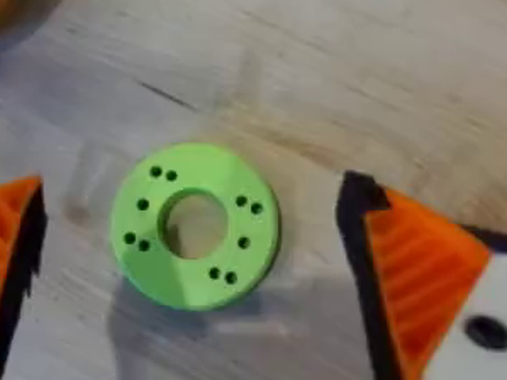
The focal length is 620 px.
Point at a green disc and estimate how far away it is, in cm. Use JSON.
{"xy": [190, 168], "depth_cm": 33.0}
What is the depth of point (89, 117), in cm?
36.5
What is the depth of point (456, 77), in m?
0.341
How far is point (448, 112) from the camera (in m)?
0.338
